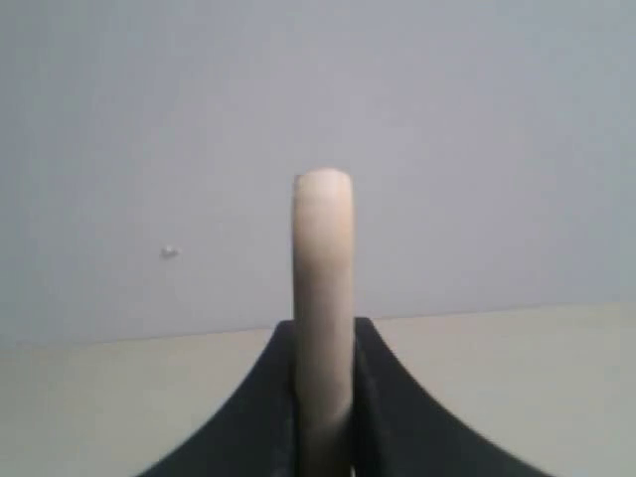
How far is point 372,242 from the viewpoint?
537 millimetres

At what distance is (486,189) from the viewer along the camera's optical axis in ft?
1.560

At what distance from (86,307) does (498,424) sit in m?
0.575

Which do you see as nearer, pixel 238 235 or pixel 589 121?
pixel 589 121

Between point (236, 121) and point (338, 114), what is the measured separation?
11.6 cm

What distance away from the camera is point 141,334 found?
699 mm

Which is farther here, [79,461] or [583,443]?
[79,461]

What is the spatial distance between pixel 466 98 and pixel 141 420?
18.12 inches

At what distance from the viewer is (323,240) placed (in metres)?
0.080

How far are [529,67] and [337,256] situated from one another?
40.5 centimetres

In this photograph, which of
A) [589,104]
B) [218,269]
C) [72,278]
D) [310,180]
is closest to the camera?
[310,180]

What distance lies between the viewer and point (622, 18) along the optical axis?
38.1cm

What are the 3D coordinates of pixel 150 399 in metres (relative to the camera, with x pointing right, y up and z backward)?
(-0.186, -0.202, -0.554)

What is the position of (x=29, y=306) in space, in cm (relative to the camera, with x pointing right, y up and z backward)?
(-43.4, -13.1, -74.9)

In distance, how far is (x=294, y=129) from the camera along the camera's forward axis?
0.512 meters

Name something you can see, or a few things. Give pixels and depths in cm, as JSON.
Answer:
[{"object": "pale handle", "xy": [324, 298], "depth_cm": 8.1}]

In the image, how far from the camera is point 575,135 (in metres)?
0.431

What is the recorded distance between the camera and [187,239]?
0.613 meters
